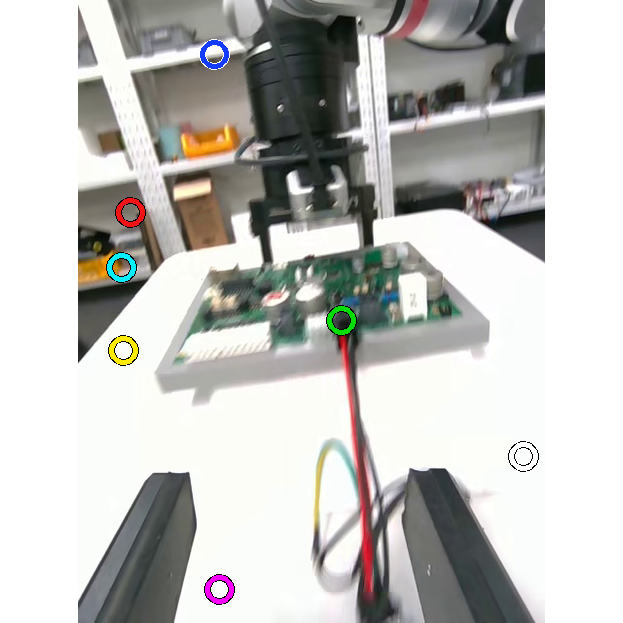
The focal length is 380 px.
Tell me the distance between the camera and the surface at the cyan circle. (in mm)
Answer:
2582 millimeters.
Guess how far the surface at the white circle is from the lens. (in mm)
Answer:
288 millimeters.
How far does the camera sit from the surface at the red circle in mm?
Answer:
2609 millimeters.
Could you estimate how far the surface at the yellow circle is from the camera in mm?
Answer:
577 millimeters.
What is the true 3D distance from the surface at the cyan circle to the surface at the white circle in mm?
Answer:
2736 millimeters.
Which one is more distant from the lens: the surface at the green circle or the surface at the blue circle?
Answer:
The surface at the blue circle.
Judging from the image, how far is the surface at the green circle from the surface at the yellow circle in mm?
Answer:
459 millimeters.
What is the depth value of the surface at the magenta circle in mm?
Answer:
247 millimeters.
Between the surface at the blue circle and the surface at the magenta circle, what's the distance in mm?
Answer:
2412 millimeters.
